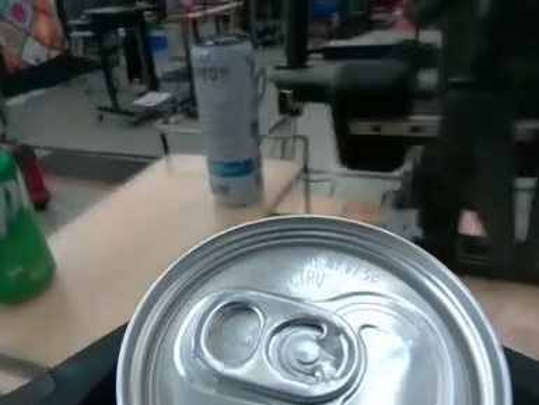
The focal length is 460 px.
I need the approach-axis distance from the fingertips to the white-and-blue can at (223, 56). [cm] Spell it out. thirty-three centimetres
left or right of the jaws: the white-and-blue can left
